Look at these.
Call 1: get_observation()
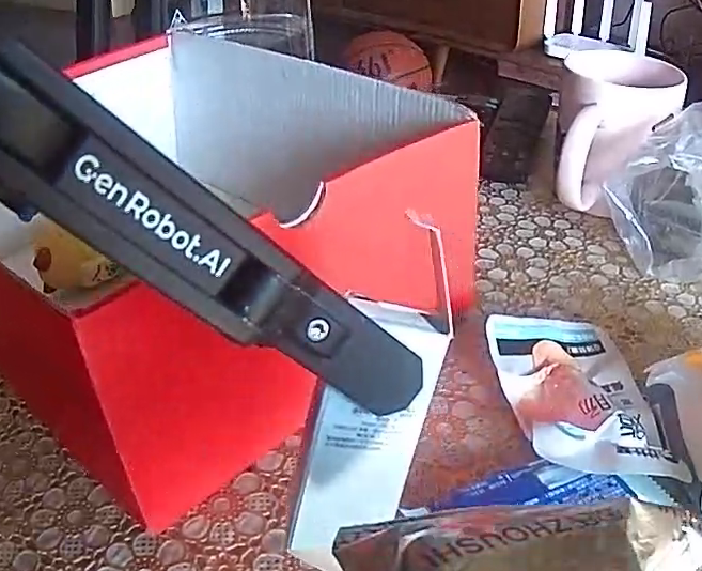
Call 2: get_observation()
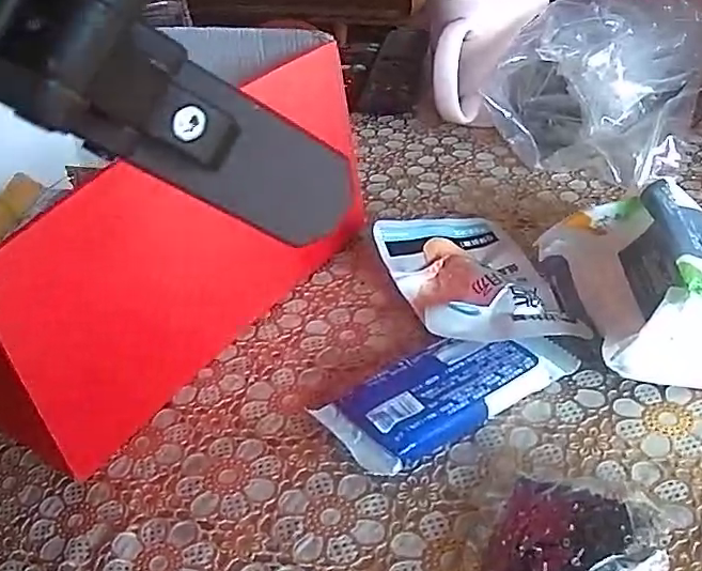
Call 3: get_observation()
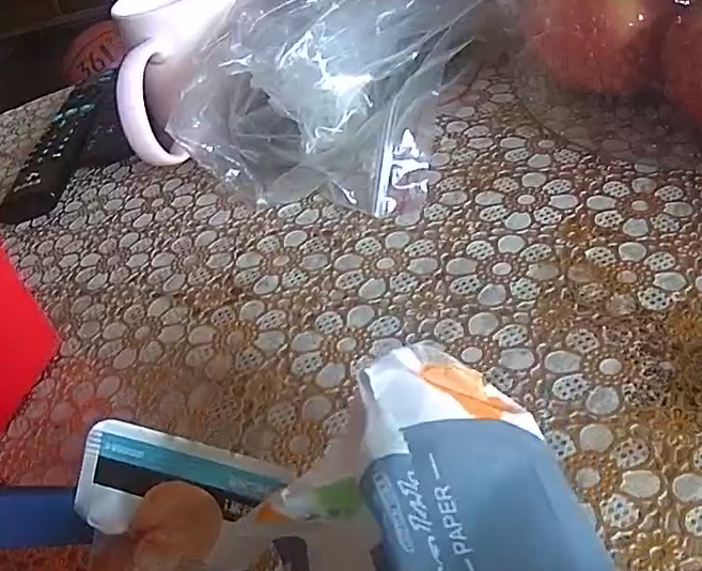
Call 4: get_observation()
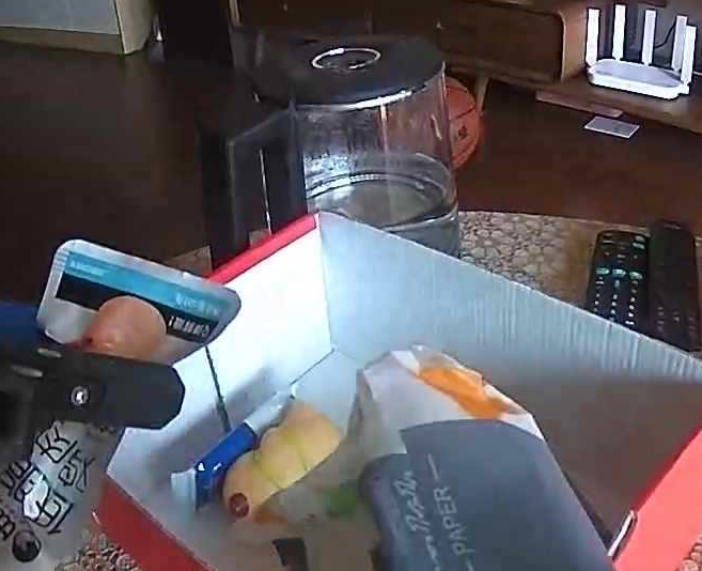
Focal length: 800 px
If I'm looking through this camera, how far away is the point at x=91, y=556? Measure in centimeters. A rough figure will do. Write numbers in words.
forty-three centimetres
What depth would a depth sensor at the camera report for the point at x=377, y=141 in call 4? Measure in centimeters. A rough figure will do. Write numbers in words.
fifty centimetres
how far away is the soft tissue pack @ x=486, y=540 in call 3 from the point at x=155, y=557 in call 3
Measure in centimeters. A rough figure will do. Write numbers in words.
thirteen centimetres
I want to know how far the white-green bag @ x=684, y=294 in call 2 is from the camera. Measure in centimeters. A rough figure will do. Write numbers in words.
twenty-eight centimetres
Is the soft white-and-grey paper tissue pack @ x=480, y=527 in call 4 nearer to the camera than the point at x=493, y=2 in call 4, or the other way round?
the soft white-and-grey paper tissue pack @ x=480, y=527 in call 4
